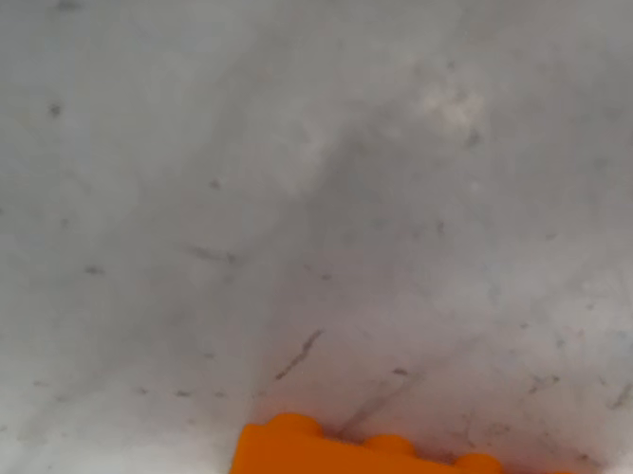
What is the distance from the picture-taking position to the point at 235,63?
70mm

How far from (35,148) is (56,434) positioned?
0.059 metres

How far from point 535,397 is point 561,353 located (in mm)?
10

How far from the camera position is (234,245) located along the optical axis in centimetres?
8.5

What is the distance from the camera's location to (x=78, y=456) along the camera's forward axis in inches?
4.93

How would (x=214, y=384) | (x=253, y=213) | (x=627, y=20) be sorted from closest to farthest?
(x=627, y=20)
(x=253, y=213)
(x=214, y=384)

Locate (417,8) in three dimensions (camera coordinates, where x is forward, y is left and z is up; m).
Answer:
(0.061, -0.010, 0.020)

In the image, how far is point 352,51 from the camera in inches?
2.59

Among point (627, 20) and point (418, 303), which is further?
point (418, 303)

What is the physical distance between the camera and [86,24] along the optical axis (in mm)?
71

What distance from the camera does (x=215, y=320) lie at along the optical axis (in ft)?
0.313

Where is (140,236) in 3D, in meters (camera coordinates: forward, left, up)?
(0.088, 0.021, 0.000)

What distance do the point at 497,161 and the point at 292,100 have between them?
0.023 meters

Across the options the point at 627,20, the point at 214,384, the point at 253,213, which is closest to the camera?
the point at 627,20

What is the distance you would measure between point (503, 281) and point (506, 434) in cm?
3.3

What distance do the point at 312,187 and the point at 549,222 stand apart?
0.028 m

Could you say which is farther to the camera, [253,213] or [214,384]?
[214,384]

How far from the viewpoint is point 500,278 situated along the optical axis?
80mm

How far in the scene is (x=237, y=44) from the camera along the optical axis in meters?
0.068

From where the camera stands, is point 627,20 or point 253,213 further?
point 253,213

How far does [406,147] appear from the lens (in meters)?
0.071

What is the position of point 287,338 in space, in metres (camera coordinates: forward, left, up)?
(0.095, 0.003, -0.014)
